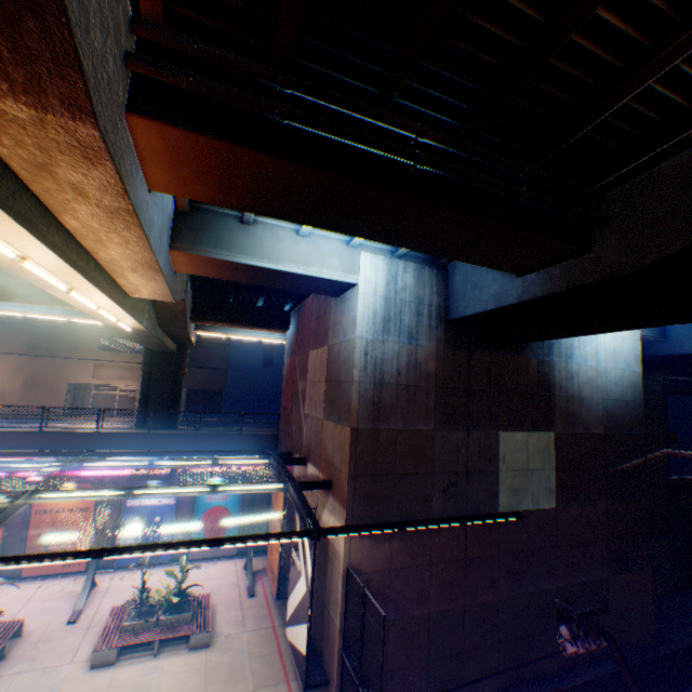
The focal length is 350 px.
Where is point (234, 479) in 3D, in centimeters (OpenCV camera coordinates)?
(-672, 802, 2078)

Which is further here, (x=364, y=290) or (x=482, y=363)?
(x=482, y=363)

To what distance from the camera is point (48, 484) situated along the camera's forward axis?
10.4 metres

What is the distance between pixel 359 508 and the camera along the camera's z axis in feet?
36.5

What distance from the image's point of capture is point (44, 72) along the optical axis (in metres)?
3.44

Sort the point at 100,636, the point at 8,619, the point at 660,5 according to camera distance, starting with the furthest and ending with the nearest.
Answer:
the point at 8,619, the point at 100,636, the point at 660,5

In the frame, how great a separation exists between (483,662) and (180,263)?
17.2 m

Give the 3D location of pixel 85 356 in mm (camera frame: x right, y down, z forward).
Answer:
(-27080, 1070, 36031)

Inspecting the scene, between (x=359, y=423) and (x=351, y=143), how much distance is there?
8.18 m

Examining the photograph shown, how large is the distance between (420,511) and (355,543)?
2501mm

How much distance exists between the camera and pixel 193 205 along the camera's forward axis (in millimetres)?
10211

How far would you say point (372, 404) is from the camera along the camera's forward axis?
458 inches

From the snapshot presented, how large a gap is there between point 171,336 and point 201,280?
6.56m

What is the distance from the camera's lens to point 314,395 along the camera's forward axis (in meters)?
15.6

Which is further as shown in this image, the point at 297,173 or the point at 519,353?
the point at 519,353

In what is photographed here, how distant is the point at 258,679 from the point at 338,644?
13.8 ft

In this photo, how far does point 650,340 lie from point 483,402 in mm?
12386

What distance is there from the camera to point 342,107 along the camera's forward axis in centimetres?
576

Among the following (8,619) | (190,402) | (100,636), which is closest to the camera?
(100,636)

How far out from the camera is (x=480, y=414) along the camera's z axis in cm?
1323

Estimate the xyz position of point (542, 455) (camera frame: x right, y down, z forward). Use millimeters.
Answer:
(8029, 4490, 14156)

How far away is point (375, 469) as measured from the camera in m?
11.5

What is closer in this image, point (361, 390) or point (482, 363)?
point (361, 390)
